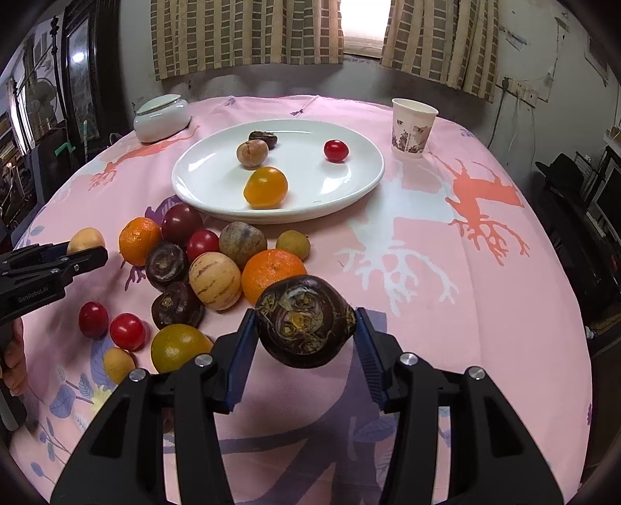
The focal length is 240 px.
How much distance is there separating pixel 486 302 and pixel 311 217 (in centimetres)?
17.2

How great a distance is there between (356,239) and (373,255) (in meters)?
0.02

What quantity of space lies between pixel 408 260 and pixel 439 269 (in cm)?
3.0

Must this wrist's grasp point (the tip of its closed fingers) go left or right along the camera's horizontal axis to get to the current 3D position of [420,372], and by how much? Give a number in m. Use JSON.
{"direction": "right", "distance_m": 0.036}

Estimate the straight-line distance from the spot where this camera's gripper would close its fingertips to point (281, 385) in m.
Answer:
0.05

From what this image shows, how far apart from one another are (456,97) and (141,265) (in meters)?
1.15

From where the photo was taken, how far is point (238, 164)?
294 millimetres

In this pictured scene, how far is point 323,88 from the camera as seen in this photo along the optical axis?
84.6 cm

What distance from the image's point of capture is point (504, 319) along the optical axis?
0.15 m

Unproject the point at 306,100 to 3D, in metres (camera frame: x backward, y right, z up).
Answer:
(-0.494, -0.002, 0.371)

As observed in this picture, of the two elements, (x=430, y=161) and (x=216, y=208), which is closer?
(x=216, y=208)

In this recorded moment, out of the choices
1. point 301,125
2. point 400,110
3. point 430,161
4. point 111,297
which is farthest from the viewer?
point 301,125

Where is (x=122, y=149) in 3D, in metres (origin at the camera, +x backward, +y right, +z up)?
(-0.386, -0.426, 0.239)

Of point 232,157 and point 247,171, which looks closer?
point 247,171

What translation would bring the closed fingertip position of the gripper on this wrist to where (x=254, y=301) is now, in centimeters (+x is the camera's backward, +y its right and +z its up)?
(-2.1, -3.6, 0.5)

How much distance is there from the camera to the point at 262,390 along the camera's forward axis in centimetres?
13.0

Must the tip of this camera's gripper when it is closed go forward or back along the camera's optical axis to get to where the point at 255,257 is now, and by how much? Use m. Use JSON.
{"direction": "forward", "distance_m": 0.029}

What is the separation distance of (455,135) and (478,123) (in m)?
0.63

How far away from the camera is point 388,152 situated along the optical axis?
1.080 feet

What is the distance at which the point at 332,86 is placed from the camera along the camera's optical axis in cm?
83.2

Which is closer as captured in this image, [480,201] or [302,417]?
[302,417]

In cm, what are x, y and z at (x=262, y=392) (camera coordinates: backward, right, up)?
(-12.9, -2.8, -8.7)

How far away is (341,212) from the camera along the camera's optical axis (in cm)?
23.7

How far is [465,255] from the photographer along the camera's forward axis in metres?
0.19

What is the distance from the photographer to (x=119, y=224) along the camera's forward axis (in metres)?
0.23

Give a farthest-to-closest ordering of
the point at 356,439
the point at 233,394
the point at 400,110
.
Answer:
the point at 400,110, the point at 356,439, the point at 233,394

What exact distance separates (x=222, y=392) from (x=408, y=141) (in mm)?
365
